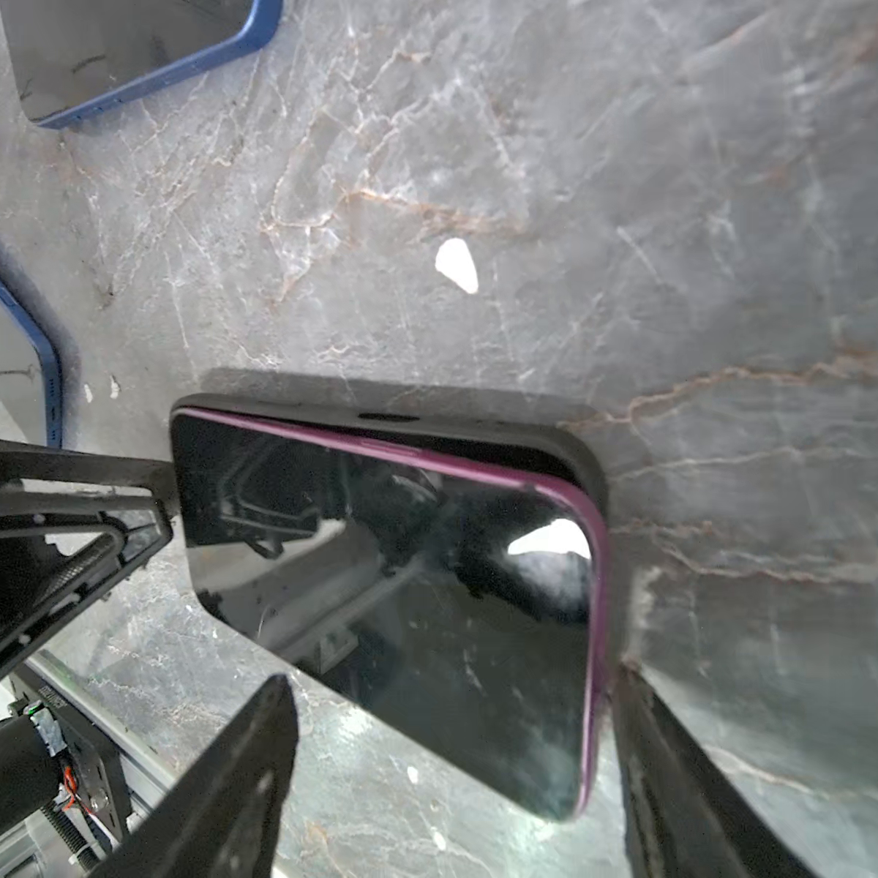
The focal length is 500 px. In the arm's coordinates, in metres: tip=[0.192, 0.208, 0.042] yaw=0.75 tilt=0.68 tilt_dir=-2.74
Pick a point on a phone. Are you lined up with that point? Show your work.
Phone: pixel (396, 592)
Spot straight below the gripper: (495, 648)
Offset right in the picture: about -0.028 m
Offset up in the picture: about 0.004 m
Picture right, in the arm's axes = (cos(yaw), sin(yaw)) = (cos(0.75), sin(0.75)) = (0.732, 0.682)
Picture up, in the arm's axes = (-sin(yaw), cos(yaw)) = (-0.682, 0.732)
Move = offset right * picture right + offset up * picture up = -0.028 * (0.732, 0.682) + 0.004 * (-0.682, 0.732) = (-0.023, -0.016) m
New position = tip + move = (0.192, 0.208) + (-0.023, -0.016) = (0.169, 0.192) m
Distance to move = sqrt((-0.023)^2 + (-0.016)^2) = 0.028 m
Lined up (within 0.02 m)? 0.028 >= 0.02, so no
